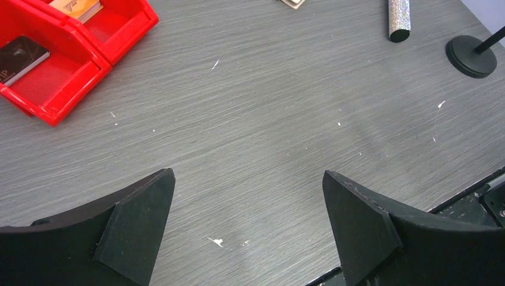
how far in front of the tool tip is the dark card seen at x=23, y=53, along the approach Estimated 27 cm.
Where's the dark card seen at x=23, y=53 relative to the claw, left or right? From what I can see, left.
